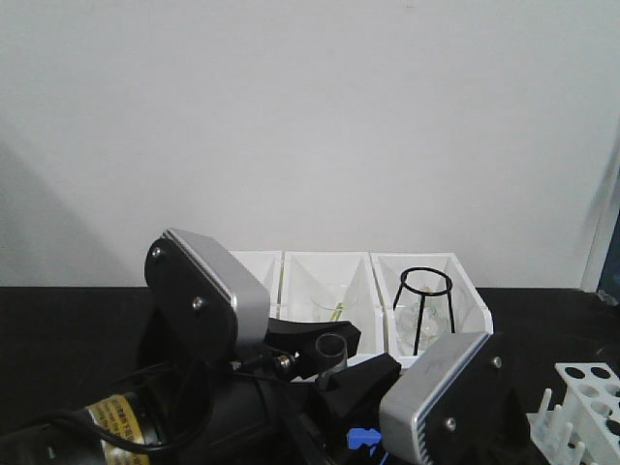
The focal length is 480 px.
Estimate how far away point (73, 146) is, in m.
0.861
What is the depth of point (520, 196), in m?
0.902
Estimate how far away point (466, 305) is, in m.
0.786
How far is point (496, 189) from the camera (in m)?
0.899
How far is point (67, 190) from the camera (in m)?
0.898
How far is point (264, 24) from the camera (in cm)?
77.8
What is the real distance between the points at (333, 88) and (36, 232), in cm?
63.2
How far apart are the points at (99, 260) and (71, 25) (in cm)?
43.3
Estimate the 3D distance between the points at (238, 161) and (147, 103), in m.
0.184
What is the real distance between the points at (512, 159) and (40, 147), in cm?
85.7
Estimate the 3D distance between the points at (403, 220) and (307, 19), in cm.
39.4
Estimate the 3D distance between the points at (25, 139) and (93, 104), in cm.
14.5
